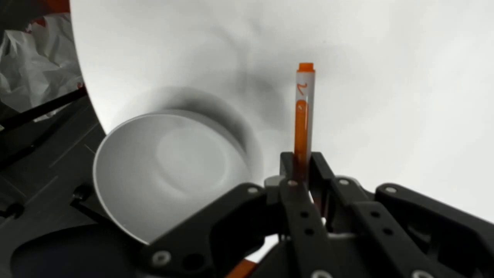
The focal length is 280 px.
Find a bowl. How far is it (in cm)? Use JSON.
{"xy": [177, 173], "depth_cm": 36.0}
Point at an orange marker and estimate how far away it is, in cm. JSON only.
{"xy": [302, 124], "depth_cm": 15.3}
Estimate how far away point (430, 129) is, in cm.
31.1
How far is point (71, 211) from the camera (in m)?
1.43
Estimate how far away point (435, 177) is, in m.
0.34
